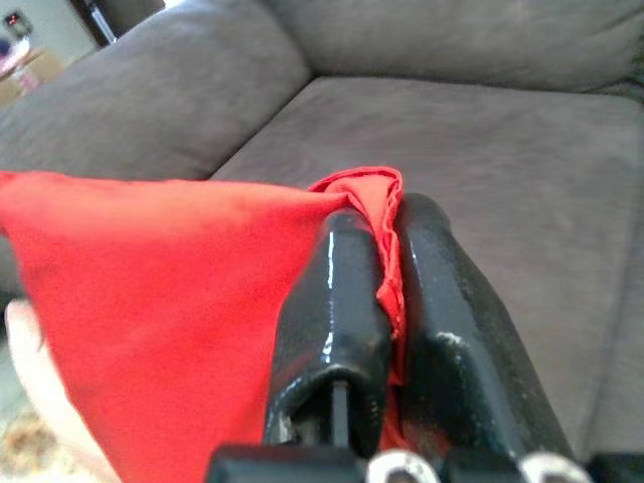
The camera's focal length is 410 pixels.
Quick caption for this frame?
A black gripper is pinching a red cloth in front of a grey couch.
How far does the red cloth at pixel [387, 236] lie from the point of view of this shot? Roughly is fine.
71 millimetres.
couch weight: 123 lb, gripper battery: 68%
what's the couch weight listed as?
The couch weight is listed as 123 lb.
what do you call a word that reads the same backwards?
It's called a palindrome.
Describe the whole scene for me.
A black gripper holds a piece of red fabric between its two fingers, with the fabric spread out to the left. Part of a hand shows at the lower left, next to the cloth. Behind it all is a dark grey couch, with some blurry clutter in the top left corner.
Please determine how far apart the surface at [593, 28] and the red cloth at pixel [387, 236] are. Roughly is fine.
578 millimetres.
